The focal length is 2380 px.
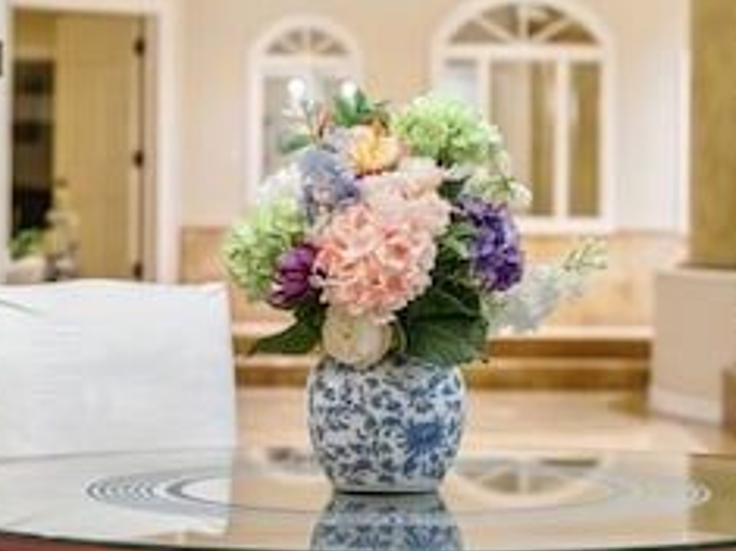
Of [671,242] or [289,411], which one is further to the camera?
[671,242]

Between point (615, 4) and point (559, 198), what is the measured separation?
3.92ft

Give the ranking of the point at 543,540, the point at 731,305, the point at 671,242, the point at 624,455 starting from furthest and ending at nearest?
the point at 671,242 → the point at 731,305 → the point at 624,455 → the point at 543,540

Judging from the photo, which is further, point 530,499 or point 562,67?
point 562,67

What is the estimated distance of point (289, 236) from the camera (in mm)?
2665

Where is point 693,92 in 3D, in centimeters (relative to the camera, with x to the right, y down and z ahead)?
(138, -78, 1010)

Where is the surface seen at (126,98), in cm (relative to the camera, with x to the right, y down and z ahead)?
(-141, -103, 1385)

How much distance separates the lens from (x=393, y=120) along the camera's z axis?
2683 millimetres

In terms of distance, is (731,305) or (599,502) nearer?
(599,502)

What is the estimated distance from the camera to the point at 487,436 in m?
9.85

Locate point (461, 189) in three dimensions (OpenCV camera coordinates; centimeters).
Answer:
(11, -10, 267)

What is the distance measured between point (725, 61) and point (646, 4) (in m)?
4.20

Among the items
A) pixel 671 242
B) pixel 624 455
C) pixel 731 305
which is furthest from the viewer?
pixel 671 242

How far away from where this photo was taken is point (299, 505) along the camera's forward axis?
8.90 feet

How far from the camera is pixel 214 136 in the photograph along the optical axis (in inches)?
549

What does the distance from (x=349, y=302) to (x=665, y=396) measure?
8416 millimetres

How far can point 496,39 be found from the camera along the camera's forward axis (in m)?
14.1

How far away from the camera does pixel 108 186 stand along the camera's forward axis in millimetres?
13955

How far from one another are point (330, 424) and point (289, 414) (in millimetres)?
7938

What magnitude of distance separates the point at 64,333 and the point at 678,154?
1070 cm

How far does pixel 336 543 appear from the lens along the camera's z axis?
7.89 feet

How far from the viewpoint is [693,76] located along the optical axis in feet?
33.1

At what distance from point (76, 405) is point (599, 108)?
10716 millimetres
